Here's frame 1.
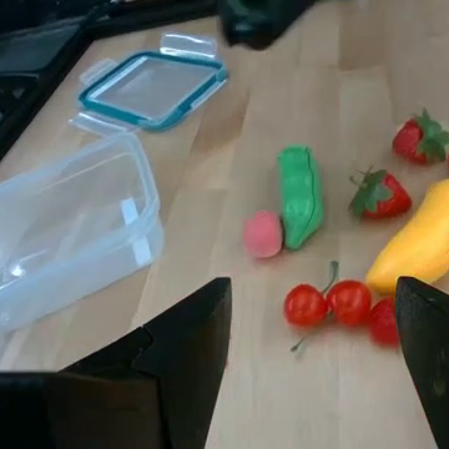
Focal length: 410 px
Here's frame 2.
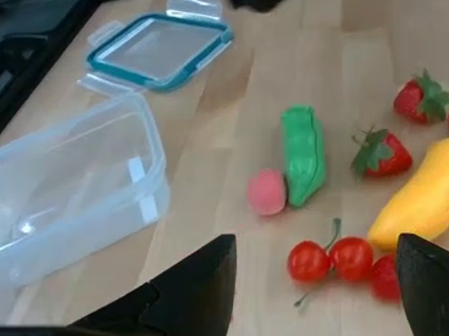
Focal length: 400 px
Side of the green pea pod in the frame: right.
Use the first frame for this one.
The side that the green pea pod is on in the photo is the right.
